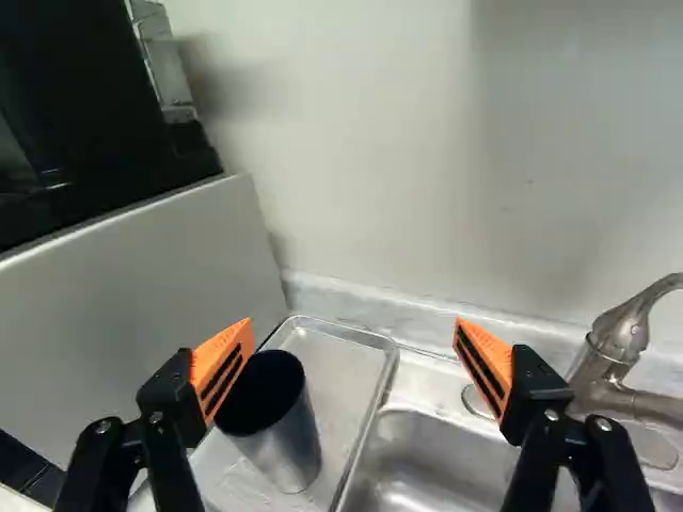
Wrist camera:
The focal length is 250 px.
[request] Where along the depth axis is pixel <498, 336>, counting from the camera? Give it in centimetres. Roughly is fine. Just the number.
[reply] 41
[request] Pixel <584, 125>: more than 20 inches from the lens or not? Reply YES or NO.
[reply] NO
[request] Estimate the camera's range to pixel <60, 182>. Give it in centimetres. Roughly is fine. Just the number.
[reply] 23
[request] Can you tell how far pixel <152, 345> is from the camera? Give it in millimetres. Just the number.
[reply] 290
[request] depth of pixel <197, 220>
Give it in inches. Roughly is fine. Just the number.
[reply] 13
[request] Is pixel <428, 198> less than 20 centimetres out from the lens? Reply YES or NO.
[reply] NO
